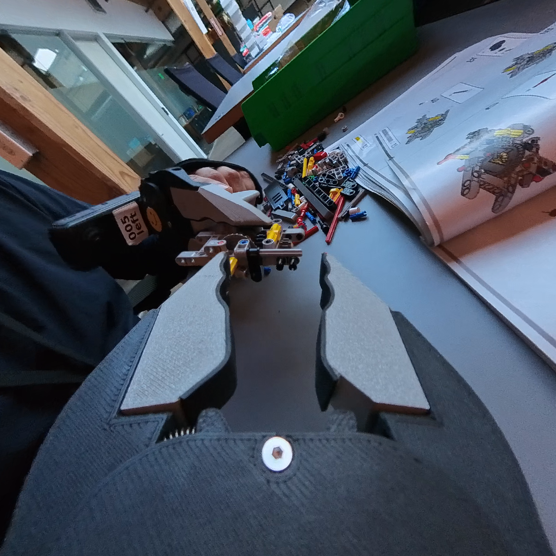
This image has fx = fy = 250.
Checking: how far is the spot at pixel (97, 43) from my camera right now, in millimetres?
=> 3843
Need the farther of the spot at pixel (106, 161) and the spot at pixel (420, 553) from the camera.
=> spot at pixel (106, 161)
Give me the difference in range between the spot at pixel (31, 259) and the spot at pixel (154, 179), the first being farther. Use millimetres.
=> 60
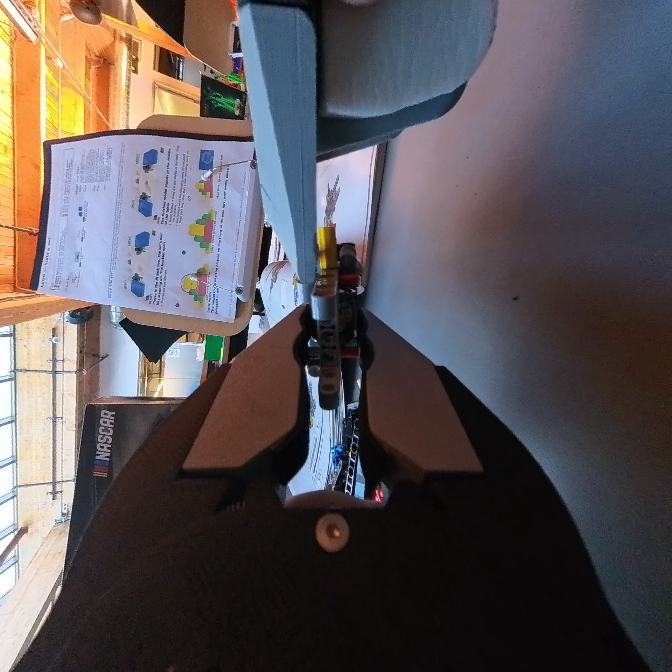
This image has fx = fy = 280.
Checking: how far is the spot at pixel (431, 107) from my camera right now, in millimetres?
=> 80
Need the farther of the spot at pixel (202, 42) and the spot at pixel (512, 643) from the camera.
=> spot at pixel (202, 42)
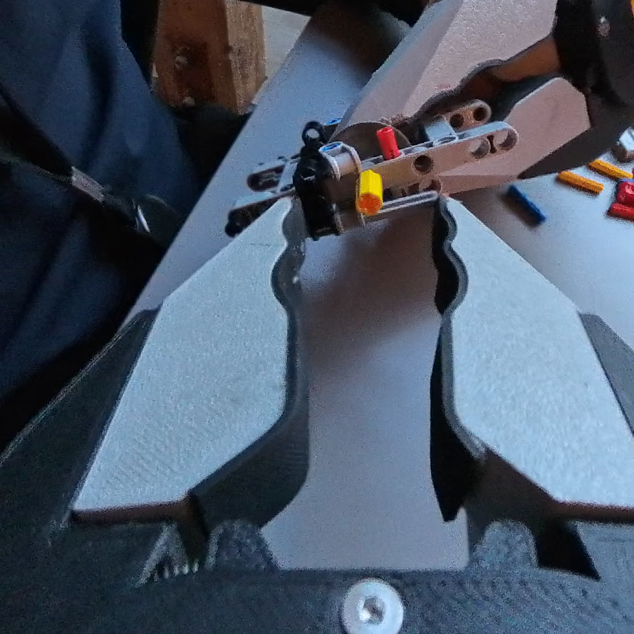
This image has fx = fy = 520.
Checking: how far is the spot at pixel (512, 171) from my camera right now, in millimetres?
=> 173
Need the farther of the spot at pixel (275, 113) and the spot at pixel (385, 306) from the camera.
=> spot at pixel (275, 113)
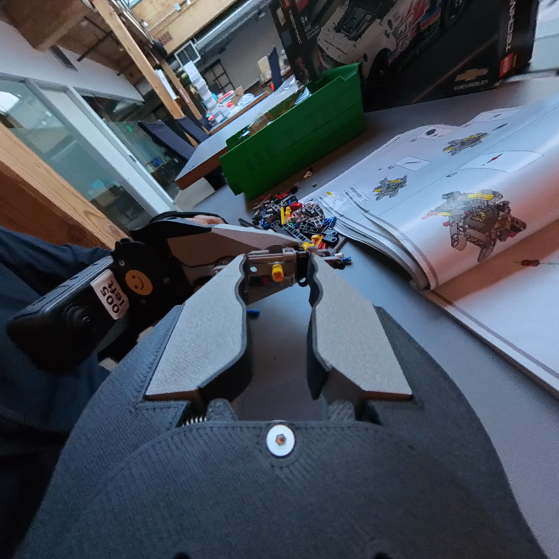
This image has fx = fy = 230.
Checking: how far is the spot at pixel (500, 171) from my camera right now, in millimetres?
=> 156
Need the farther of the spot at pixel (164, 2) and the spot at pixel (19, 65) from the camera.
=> spot at pixel (164, 2)
